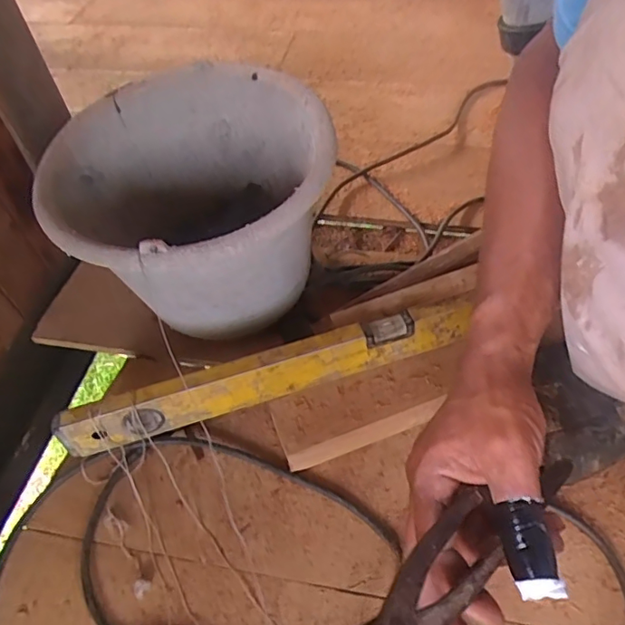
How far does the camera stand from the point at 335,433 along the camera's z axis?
48.6 centimetres

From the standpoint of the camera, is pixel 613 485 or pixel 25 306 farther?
pixel 25 306

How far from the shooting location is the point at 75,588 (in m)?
0.46

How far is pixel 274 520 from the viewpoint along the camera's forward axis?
19.01 inches

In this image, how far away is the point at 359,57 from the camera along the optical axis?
0.95 m

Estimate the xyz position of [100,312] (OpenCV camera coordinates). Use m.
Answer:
(-0.253, 0.001, 0.636)

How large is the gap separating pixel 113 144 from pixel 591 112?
1.566ft

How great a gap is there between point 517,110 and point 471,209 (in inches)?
13.54

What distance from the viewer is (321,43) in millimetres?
998

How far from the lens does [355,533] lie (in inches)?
18.51

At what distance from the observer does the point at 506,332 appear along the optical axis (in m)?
0.33

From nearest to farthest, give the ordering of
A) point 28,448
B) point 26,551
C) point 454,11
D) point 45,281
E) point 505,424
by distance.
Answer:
point 505,424 < point 26,551 < point 45,281 < point 28,448 < point 454,11

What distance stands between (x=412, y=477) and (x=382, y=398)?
204 millimetres

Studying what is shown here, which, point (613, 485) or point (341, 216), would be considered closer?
point (613, 485)

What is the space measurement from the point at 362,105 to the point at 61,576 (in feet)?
2.48

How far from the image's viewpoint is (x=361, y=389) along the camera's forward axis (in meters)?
0.51

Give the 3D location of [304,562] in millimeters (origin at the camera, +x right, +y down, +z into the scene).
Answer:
(-7, 215, 460)

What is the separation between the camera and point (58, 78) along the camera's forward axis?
2.954ft

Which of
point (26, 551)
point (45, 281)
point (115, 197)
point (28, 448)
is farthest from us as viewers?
point (28, 448)

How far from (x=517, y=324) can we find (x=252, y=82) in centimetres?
38.1

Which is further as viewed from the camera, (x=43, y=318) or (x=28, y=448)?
(x=28, y=448)

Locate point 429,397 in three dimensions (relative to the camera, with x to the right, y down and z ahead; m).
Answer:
(0.111, 0.080, 0.504)

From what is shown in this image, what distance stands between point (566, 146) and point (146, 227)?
468mm
